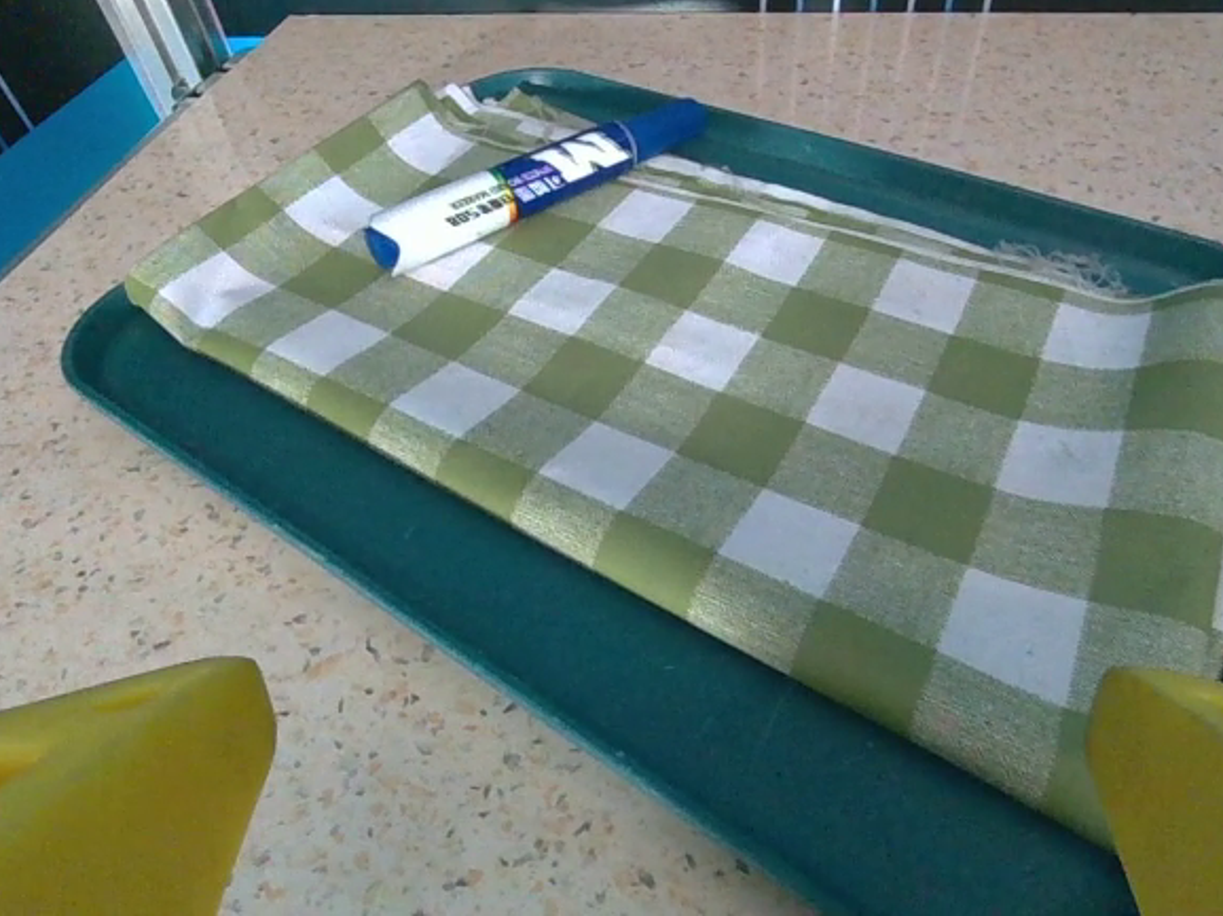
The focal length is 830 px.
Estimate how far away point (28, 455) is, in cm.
22.6
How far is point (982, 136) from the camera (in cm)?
32.3
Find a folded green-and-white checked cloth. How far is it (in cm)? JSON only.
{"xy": [790, 388], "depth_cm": 21.8}
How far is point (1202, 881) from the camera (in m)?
0.075
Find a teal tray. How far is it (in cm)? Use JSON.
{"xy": [623, 694], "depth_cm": 16.3}
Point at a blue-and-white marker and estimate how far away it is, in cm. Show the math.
Position in the image: (532, 182)
Edges: (525, 156), (548, 206)
Span in pixels = √((548 - 525)² + (206 - 156)²) = 55 px
Physical span ≈ 1.8 cm
Depth = focal length × physical span / span in pixels = 830 × 1.8 / 55 = 27.2 cm
